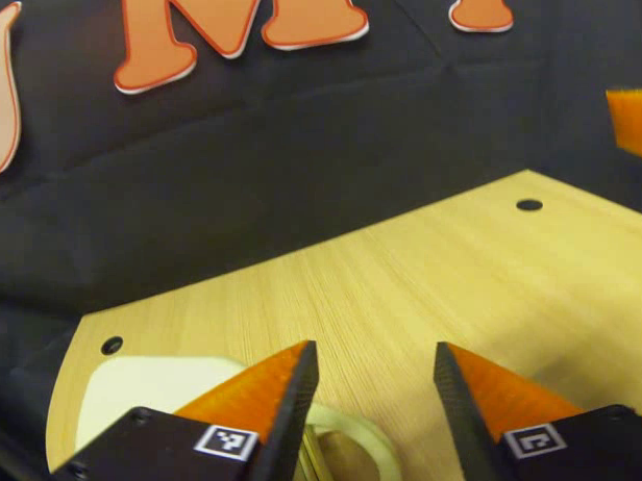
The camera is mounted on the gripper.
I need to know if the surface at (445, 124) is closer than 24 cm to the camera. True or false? false
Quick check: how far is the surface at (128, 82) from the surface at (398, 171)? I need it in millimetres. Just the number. 489
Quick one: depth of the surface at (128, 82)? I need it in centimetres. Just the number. 36
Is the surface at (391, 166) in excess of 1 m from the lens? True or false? false
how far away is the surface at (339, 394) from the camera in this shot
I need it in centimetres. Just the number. 36
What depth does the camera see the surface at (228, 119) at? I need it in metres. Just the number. 0.44
